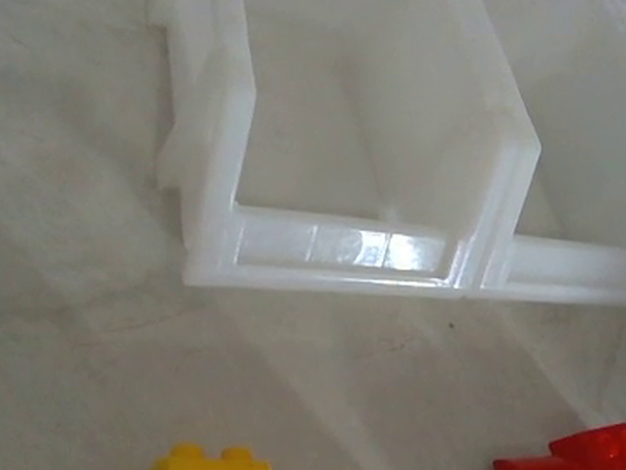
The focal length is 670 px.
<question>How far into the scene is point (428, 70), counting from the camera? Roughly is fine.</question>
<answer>Point (428, 70) sits about 12 inches away.</answer>
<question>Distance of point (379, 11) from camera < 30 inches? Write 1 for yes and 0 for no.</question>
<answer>1</answer>
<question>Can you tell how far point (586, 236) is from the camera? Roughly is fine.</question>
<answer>It's about 14 inches away.</answer>
